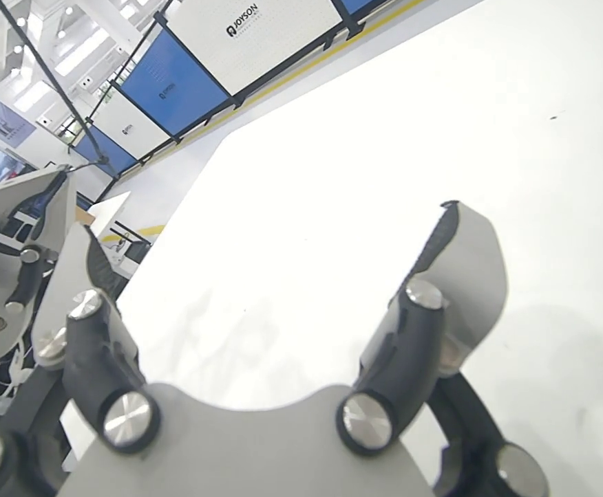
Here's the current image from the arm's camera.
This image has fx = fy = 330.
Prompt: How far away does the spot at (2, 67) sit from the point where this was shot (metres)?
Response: 3.973 metres

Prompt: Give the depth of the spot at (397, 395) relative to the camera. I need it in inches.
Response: 2.8 inches

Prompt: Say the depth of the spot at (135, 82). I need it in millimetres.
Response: 2981 millimetres

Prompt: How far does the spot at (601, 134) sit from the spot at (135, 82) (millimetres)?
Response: 3835 millimetres

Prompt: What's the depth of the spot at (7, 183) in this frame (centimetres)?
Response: 14.1 centimetres

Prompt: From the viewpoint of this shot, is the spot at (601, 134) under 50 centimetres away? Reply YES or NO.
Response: YES

